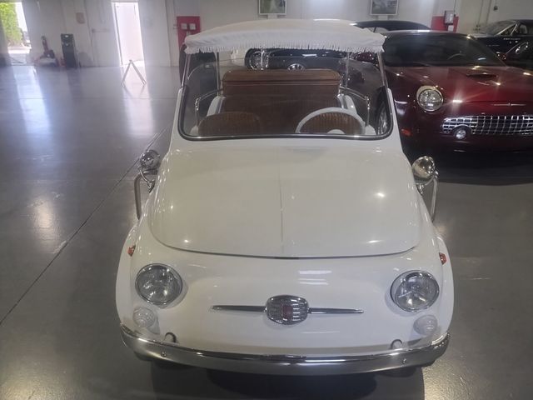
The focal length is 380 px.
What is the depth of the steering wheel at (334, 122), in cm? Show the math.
Edge pixels: (297, 125), (365, 126)
True span ~ 39.6 cm
Span in the image = sqrt((365 - 297)**2 + (126 - 125)**2) = 68 px
Depth = focal length * true span / span in the image = 380 * 39.6 / 68 = 221.3 cm
